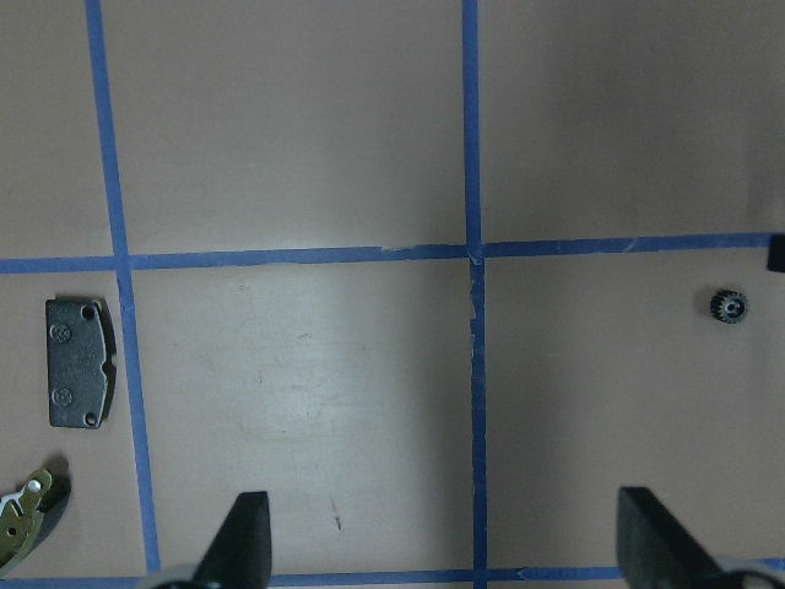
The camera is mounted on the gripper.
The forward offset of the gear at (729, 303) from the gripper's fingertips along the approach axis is 23 centimetres.
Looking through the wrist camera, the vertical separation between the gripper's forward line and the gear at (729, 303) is 3 centimetres up.
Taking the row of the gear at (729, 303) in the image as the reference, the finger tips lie below it.
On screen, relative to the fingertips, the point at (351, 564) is lower.
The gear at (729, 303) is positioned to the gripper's right.
